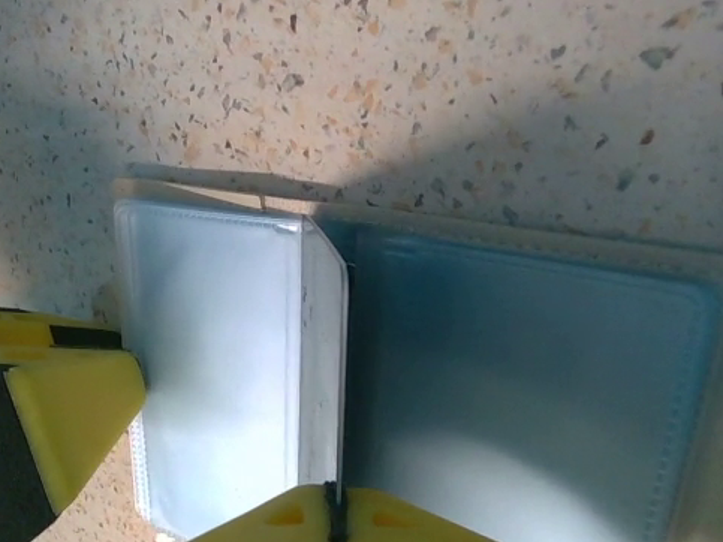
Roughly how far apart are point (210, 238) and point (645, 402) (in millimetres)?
103

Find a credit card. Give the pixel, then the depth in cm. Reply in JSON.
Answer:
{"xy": [334, 387], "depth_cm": 12.7}

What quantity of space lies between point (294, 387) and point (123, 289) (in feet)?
0.225

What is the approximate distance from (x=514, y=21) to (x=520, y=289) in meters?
0.046

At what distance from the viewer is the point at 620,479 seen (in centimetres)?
10.2

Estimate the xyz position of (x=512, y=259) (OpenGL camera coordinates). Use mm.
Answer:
(27, 2, -108)

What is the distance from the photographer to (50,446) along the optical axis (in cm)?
12.3

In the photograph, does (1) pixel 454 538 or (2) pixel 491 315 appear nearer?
(1) pixel 454 538

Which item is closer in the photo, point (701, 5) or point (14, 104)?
point (701, 5)

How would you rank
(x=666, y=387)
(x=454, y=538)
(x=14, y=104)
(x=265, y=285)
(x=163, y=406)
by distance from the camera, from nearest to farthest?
1. (x=454, y=538)
2. (x=666, y=387)
3. (x=265, y=285)
4. (x=163, y=406)
5. (x=14, y=104)

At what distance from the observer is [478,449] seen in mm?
116

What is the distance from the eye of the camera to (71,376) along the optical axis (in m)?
0.133

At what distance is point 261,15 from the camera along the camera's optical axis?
13.1cm

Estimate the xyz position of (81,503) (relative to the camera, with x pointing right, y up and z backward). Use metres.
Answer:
(-0.109, -0.090, -0.217)

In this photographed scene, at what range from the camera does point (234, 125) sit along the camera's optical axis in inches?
5.55

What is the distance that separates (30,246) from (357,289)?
0.143m

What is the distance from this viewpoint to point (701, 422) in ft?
0.312

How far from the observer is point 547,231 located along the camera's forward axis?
10.4 centimetres
